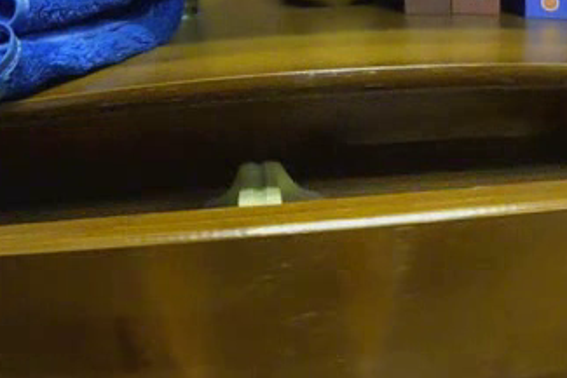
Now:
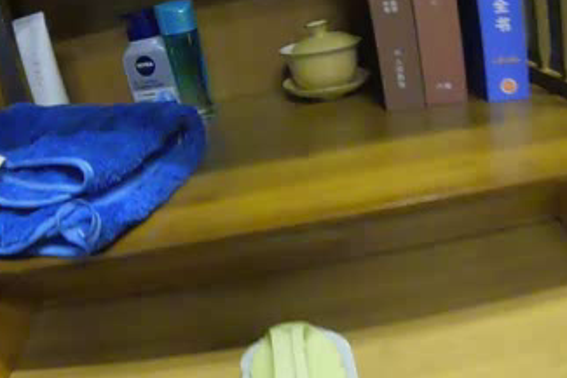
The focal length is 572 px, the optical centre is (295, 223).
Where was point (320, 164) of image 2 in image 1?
[320, 41]
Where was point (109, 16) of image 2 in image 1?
out of view
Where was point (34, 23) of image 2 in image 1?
out of view
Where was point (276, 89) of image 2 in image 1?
out of view
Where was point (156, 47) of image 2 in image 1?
out of view
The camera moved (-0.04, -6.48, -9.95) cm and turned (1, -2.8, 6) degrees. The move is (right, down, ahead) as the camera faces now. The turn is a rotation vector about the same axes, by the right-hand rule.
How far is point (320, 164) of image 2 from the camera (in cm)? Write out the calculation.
Same point in image 1: (320, 41)
Lens distortion: too large to triangulate
Depth by eye ≈ 40.7 cm
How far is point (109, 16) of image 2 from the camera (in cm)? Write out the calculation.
Same point in image 1: out of view, so can't triangulate
Depth by eye ≈ 58.1 cm
